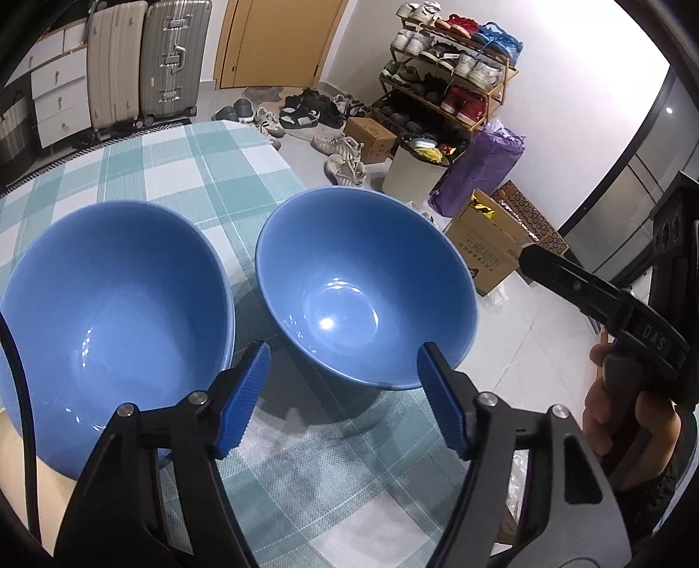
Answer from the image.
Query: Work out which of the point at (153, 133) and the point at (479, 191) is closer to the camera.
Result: The point at (153, 133)
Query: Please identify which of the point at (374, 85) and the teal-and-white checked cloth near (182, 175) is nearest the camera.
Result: The teal-and-white checked cloth near (182, 175)
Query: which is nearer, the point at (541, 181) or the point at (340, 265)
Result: The point at (340, 265)
